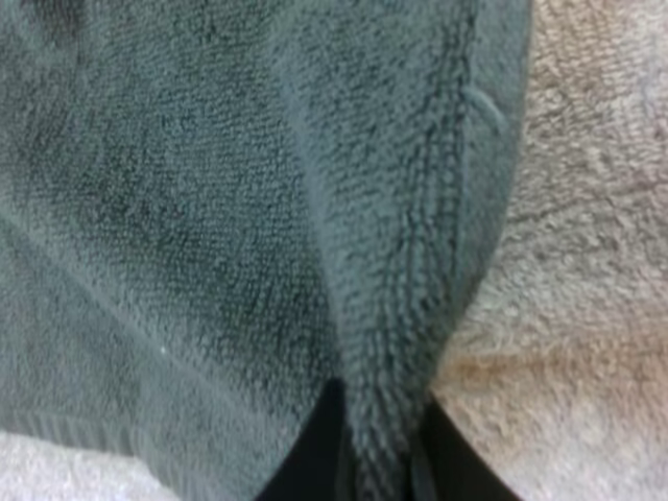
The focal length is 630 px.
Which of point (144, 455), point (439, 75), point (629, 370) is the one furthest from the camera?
point (144, 455)

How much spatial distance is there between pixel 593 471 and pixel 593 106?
0.274 feet

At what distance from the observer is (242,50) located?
0.14 meters

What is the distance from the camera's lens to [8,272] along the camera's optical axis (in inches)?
7.20

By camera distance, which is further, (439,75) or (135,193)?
(135,193)

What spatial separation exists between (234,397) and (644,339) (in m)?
0.09

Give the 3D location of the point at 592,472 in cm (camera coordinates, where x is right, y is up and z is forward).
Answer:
(5.9, -5.0, 15.1)

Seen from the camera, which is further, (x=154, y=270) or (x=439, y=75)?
(x=154, y=270)

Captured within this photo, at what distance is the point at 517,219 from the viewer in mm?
139

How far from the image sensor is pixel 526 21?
125 mm

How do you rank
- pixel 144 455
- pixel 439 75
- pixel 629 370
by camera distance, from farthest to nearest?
pixel 144 455
pixel 629 370
pixel 439 75

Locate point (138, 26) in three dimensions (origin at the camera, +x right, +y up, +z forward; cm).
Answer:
(-4.7, 5.4, 14.9)

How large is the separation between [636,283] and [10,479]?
0.24 m

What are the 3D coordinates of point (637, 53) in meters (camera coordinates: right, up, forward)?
(0.059, 0.041, 0.128)

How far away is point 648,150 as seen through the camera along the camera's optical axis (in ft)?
0.43

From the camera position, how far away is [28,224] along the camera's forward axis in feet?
0.55

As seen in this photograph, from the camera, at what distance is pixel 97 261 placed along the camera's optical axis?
0.527 ft

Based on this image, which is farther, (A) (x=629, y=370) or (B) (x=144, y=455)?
(B) (x=144, y=455)

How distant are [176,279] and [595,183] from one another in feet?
0.32

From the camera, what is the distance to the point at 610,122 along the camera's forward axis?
13.3 centimetres

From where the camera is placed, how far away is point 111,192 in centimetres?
16.1

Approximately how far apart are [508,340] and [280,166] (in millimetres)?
68

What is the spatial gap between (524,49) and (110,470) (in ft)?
0.54
